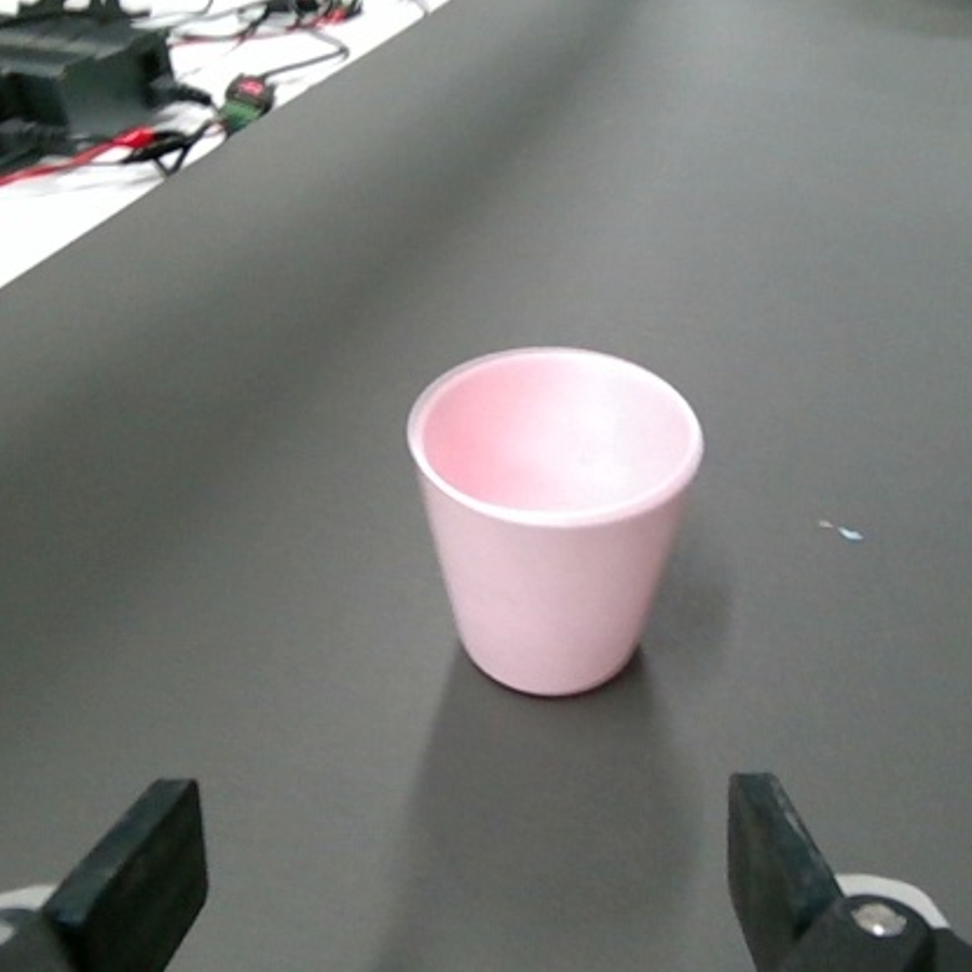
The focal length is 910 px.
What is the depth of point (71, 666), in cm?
28.3
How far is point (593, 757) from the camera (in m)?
0.260
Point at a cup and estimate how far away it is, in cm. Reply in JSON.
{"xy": [558, 455], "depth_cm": 27.6}
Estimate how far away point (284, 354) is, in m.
0.423
